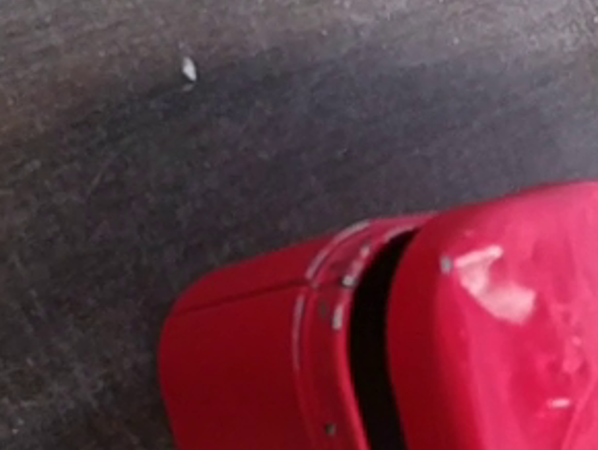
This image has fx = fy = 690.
depth of pixel 500,347
I need it in centimeters.
Answer:
9.0
State how much farther from the camera pixel 100,438 is than pixel 487,372. I need it in centimeters.
Answer:
4.0
Find the real distance, not the image one, between pixel 100,438 and pixel 500,290. I need it in centimeters.
Answer:
8.2
Estimate the distance that separates pixel 207,67 and pixel 500,347. I need it in centimeters.
Answer:
9.9
At what distance from the camera does pixel 500,290 appear in centimeters?
Answer:
9.2
